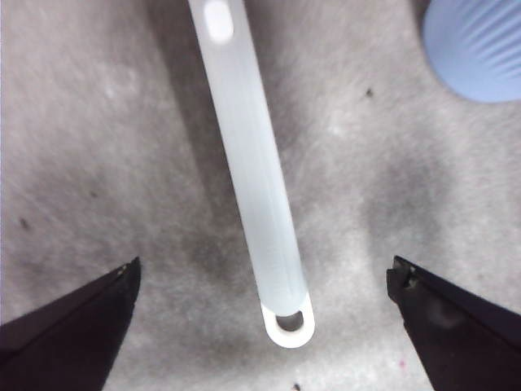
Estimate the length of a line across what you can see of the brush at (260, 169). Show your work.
True size ≈ 1.9 cm
Opposite edges: (231, 176), (280, 165)
Size in pixels = √((280 - 231)² + (176 - 165)²) = 50 px
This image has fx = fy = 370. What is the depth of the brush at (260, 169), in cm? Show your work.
Depth = focal length · true size / size in pixels = 370 · 1.9 / 50 = 14.1 cm
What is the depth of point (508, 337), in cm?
8.0
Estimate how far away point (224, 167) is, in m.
0.148
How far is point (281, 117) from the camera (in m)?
0.150
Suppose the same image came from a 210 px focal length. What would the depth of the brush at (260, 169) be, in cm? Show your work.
Depth = focal length · true size / size in pixels = 210 · 1.9 / 50 = 8.0 cm
